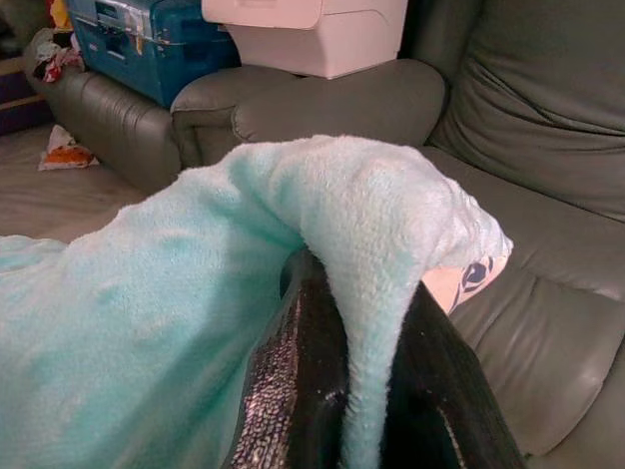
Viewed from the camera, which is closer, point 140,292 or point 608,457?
point 140,292

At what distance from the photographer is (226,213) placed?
0.115 m

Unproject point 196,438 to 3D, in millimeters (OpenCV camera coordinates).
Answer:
(-27, 47, 94)

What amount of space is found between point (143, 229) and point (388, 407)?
0.090m

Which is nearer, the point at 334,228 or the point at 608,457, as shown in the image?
the point at 334,228

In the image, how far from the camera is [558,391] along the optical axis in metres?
0.566

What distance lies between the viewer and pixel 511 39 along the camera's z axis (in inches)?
36.69

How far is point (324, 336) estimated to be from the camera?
6.2 centimetres

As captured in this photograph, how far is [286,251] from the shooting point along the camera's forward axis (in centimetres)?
11.0

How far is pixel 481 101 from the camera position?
99.1cm

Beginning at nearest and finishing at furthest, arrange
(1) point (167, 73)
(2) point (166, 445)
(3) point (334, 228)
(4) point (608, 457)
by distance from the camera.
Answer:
(3) point (334, 228), (2) point (166, 445), (4) point (608, 457), (1) point (167, 73)

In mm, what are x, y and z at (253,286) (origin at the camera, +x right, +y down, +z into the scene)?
(-16, 14, 110)

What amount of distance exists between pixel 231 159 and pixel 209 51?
107.2cm

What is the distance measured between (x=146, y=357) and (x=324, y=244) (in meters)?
0.057

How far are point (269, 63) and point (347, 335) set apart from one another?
1085 millimetres

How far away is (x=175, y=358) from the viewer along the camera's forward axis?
0.100 m

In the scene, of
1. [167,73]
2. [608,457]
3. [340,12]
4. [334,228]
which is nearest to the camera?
[334,228]

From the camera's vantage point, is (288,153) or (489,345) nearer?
(288,153)

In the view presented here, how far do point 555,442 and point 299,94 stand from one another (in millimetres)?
778

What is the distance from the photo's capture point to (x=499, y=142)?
0.973 metres

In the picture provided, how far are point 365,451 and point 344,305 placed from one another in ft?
0.069

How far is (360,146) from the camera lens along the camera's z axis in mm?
94

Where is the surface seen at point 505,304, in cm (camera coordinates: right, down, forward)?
(30.3, 11.0, 64.0)
